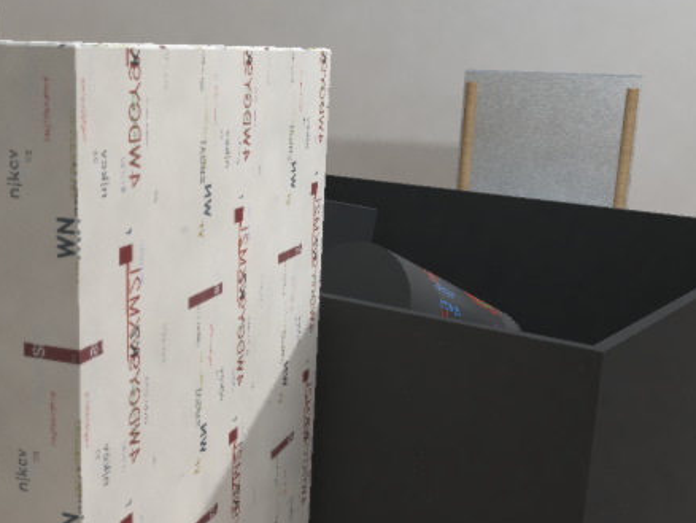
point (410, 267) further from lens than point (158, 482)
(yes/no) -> Yes.
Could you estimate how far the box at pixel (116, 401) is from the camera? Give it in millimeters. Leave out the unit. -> 302
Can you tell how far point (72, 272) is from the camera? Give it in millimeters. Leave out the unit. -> 275
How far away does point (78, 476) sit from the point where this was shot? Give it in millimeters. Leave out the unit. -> 286
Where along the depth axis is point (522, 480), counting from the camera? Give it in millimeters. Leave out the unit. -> 447
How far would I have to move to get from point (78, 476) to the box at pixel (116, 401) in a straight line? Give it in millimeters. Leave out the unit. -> 26
